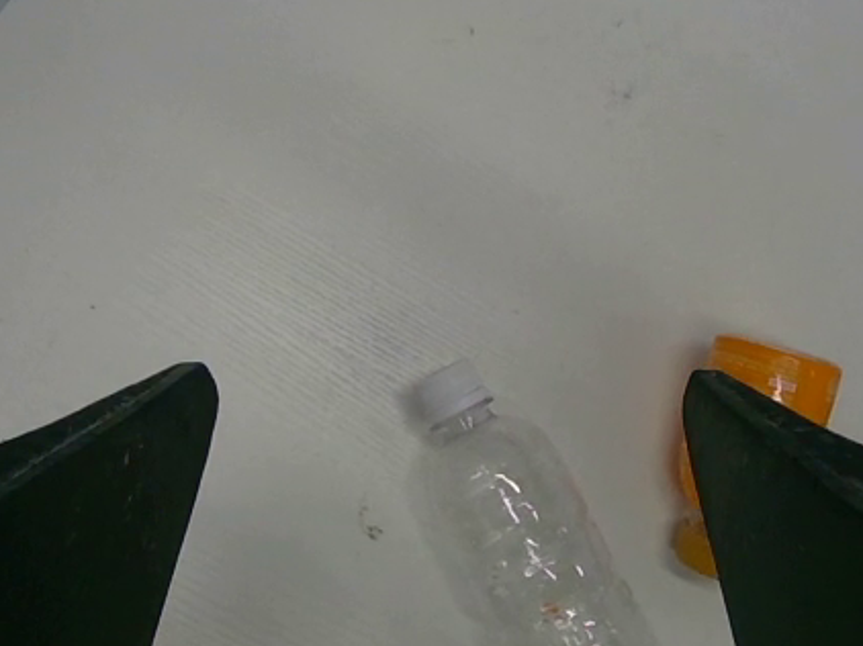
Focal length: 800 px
With the camera held level facing north, which way from centre lies the orange bottle near [798, 381], west or east?
east

Where, right or left, would the orange bottle near [798, 381] be in a left-right mirrored copy of the picture?
left

